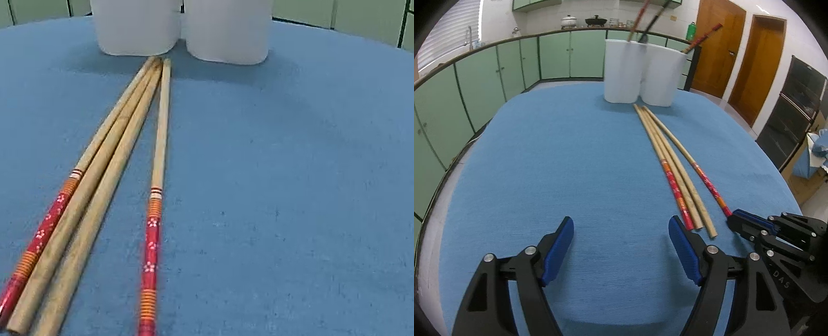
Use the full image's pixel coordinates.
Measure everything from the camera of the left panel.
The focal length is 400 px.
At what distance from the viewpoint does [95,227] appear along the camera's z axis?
0.153 meters

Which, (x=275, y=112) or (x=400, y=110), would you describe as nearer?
(x=275, y=112)

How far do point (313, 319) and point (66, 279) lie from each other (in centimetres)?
9.0

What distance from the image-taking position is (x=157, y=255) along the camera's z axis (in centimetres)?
14.8

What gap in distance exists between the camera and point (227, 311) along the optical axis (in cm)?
13.0

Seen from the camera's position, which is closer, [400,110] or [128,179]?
[128,179]

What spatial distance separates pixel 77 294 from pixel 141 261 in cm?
2.8

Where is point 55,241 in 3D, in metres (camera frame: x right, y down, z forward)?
(-0.059, 0.028, 0.146)

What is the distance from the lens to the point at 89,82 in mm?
271

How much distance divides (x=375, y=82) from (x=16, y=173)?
10.68 inches

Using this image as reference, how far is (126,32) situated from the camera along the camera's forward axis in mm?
296

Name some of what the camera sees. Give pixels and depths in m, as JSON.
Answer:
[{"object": "blue worktop", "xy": [367, 259], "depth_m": 0.152}]

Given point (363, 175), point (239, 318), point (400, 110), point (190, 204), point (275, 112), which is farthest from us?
point (400, 110)

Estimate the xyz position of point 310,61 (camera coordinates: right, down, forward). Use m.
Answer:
(0.087, -0.091, 0.316)

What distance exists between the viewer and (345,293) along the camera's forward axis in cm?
13.8

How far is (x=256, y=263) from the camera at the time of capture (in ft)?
0.483

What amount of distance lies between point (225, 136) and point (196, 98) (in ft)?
0.151

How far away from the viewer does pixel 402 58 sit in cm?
36.7
